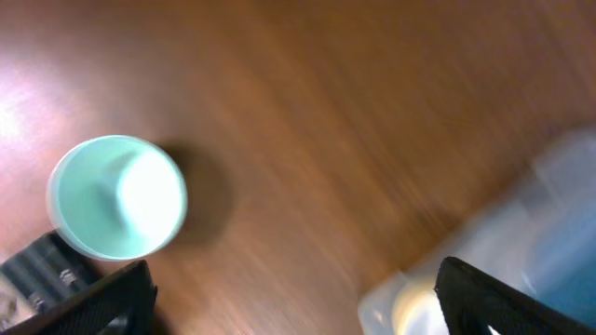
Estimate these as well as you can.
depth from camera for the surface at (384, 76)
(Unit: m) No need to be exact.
Estimated at 0.34 metres.
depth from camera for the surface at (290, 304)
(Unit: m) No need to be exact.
Estimated at 0.35 metres.
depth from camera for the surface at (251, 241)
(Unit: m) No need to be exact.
Estimated at 0.34 metres.
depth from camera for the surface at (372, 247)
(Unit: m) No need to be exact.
Estimated at 0.36 metres.
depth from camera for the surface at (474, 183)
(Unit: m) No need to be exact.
Estimated at 0.36 metres.
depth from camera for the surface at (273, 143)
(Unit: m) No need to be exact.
Estimated at 0.34 metres.
